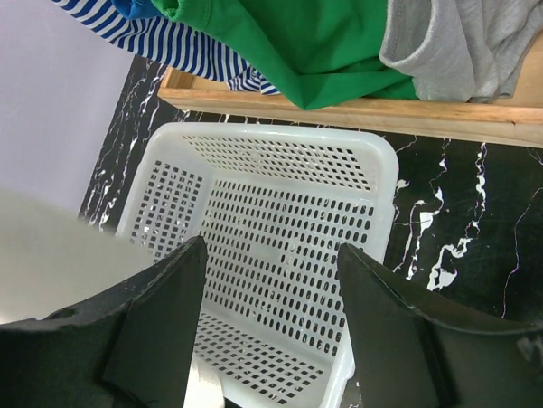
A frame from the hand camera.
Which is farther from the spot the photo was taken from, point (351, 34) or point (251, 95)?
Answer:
point (251, 95)
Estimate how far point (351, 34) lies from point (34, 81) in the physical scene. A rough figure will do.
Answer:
roughly 66 centimeters
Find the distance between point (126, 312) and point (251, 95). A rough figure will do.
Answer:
roughly 44 centimeters
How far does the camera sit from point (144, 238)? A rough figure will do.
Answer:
roughly 49 centimeters
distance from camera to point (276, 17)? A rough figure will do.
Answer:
roughly 29 centimeters
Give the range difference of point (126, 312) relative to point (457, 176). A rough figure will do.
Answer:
roughly -29 centimeters
